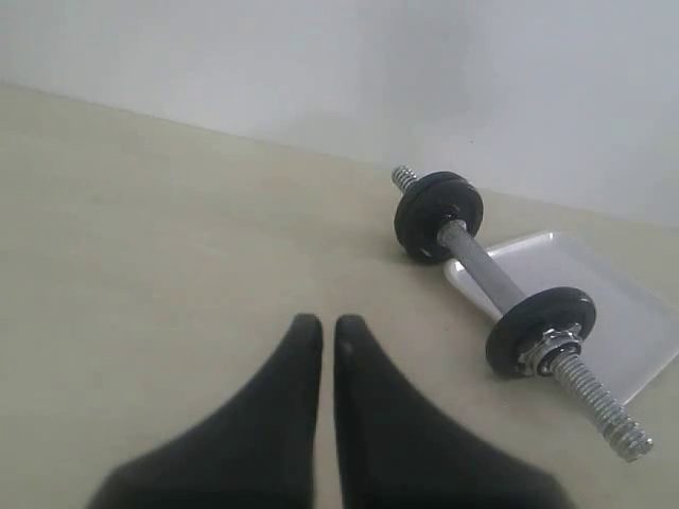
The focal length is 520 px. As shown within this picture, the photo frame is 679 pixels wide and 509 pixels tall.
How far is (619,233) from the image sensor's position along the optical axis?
0.773m

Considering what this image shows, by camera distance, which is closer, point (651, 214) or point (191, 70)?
point (191, 70)

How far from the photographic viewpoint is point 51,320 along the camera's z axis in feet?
1.139

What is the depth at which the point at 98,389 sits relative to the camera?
0.315 meters

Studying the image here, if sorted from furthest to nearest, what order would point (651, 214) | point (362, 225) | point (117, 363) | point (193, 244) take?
point (651, 214) > point (362, 225) > point (193, 244) > point (117, 363)

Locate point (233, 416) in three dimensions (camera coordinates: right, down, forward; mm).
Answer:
(-15, 27, 77)

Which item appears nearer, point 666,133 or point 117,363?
point 117,363

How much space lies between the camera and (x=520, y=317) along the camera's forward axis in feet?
1.276

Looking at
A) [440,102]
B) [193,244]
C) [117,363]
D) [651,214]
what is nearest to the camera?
[117,363]

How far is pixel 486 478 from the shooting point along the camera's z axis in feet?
0.205

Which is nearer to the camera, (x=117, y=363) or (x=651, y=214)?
(x=117, y=363)

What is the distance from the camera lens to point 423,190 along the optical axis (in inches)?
19.91

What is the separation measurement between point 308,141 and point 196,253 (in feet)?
0.925

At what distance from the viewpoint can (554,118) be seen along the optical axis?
2.267 ft

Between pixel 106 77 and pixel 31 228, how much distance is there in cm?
25.9

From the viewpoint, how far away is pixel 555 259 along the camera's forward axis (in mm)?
640

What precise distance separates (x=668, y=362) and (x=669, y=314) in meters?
0.099

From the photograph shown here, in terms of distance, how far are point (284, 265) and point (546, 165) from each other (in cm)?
45.3

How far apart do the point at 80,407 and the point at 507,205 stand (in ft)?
1.985

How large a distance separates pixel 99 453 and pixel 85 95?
1.527ft

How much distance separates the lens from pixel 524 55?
2.072ft

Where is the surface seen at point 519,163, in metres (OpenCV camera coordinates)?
(0.255, -0.094, 0.736)

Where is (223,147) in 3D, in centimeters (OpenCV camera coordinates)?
(-13.9, -10.1, 63.7)
